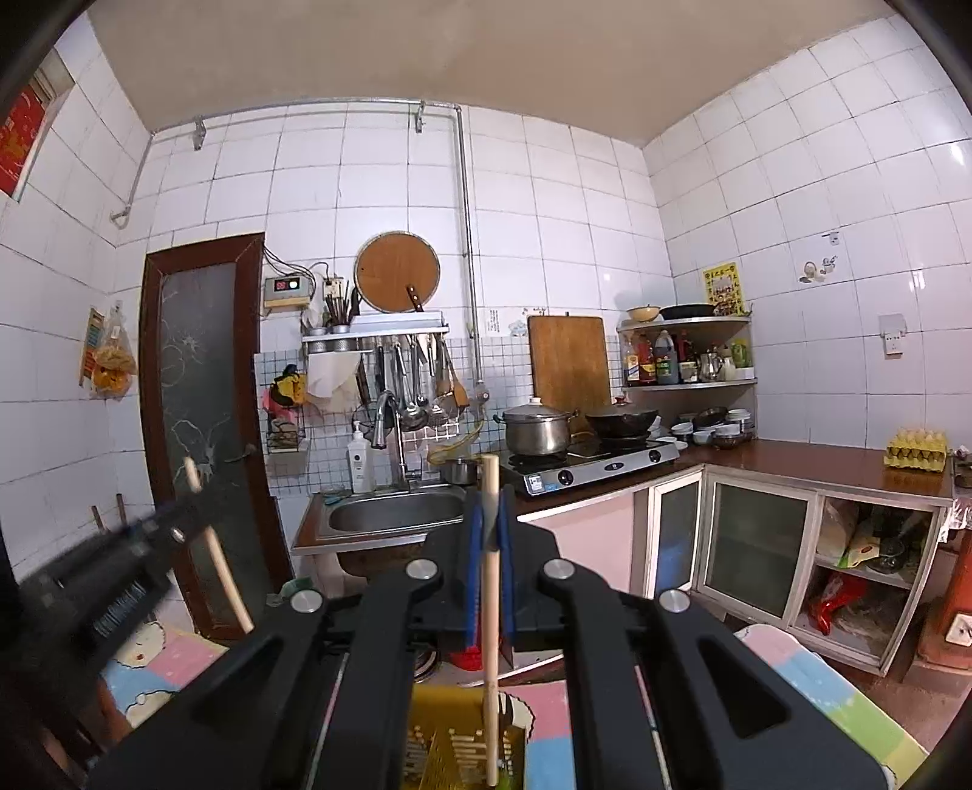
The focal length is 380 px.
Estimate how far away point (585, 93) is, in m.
1.52
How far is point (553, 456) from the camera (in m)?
1.36
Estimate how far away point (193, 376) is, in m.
1.25
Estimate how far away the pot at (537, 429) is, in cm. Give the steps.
True size ≈ 21.6 cm
Opposite edges: (532, 456), (535, 398)
Size in pixels = √((535 − 532)² + (456 − 398)²) = 58 px
Distance from the camera = focal length × true size ÷ size in pixels = 380 × 21.6 ÷ 58 = 141.5 cm
